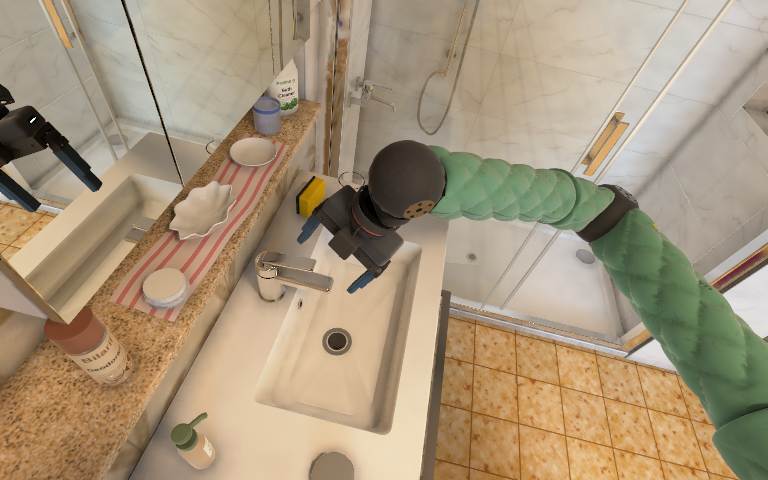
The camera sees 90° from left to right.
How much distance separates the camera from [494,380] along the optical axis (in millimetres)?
1704

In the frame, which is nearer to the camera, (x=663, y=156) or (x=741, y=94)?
(x=741, y=94)

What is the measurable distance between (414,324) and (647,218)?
18.52 inches

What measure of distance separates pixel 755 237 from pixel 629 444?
94.6 centimetres

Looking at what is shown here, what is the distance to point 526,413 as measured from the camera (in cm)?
163.1

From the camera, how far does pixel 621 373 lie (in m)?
1.822

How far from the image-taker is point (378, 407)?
0.768 meters

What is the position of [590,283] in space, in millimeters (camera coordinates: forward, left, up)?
(2135, -1147, -242)

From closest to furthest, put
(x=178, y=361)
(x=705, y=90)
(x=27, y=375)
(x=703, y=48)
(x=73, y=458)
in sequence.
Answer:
(x=73, y=458) → (x=27, y=375) → (x=178, y=361) → (x=703, y=48) → (x=705, y=90)

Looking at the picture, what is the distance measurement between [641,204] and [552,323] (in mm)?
836

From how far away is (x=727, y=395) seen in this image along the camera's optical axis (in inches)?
18.61

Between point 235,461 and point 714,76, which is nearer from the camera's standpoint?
point 235,461

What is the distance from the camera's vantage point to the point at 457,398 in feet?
5.340

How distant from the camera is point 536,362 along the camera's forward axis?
179.2 cm

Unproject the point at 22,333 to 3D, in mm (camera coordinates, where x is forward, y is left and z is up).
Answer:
(530, 499, -129)

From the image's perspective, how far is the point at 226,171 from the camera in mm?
848

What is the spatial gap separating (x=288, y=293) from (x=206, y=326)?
0.169 m

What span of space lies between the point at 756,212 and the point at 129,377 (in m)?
1.919

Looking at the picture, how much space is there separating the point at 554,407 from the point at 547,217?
4.541 feet

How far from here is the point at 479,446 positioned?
4.979ft

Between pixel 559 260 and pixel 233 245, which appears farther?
pixel 559 260

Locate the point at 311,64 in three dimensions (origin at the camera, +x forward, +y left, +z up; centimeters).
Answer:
(105.2, 19.8, 48.0)

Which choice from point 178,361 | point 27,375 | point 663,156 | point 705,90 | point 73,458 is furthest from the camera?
point 663,156
